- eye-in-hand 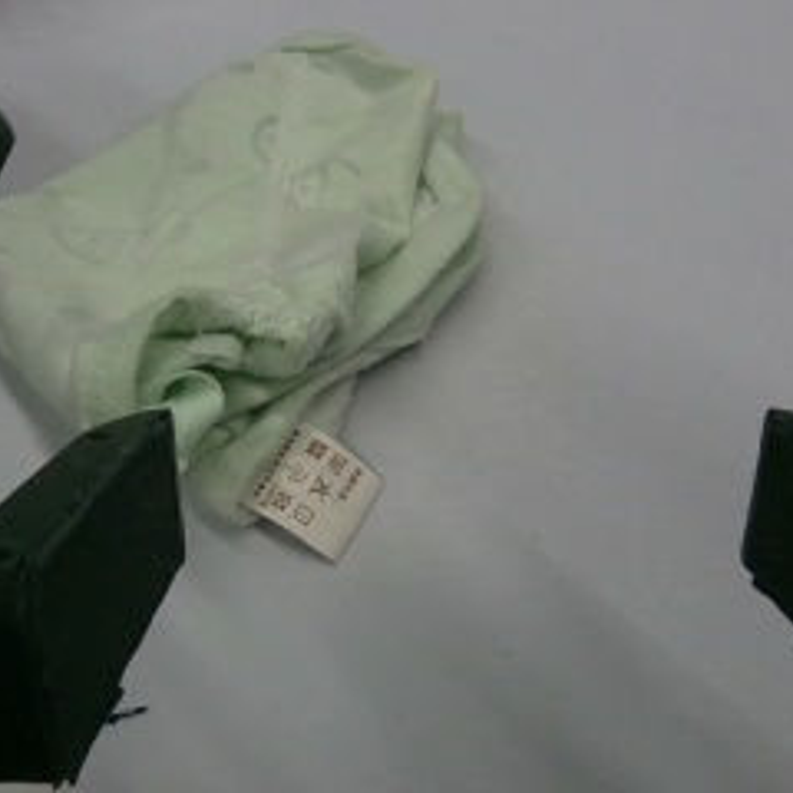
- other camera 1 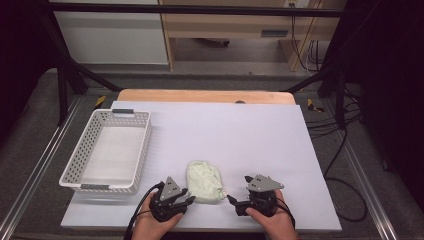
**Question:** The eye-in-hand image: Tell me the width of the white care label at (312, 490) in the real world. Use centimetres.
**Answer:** 2.0

